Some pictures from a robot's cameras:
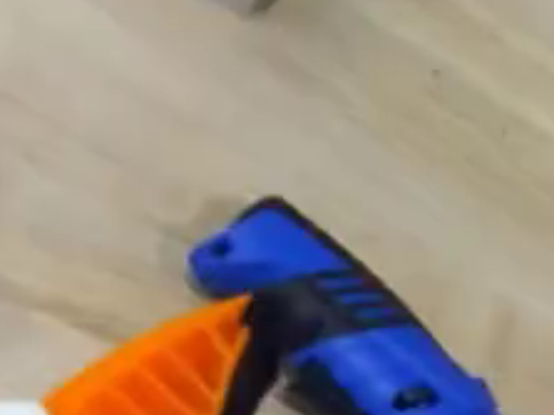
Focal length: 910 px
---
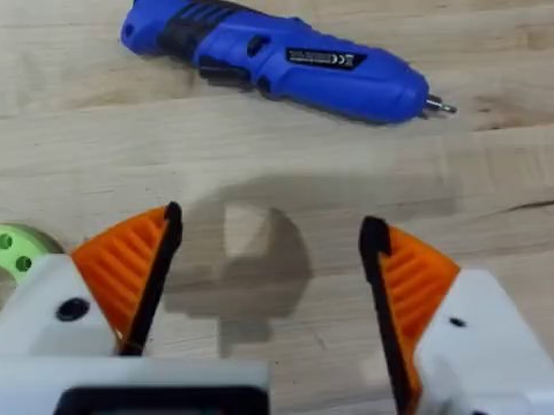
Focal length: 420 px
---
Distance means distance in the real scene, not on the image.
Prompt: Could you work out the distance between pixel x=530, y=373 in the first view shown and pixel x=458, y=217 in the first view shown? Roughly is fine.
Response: 7 cm

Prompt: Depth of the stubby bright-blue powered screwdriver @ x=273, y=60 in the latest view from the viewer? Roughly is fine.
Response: Depth: 27 cm.

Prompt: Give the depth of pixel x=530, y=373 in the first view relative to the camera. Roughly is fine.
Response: I'd say 37 cm.

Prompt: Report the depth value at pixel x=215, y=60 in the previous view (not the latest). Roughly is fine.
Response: That's 38 cm.

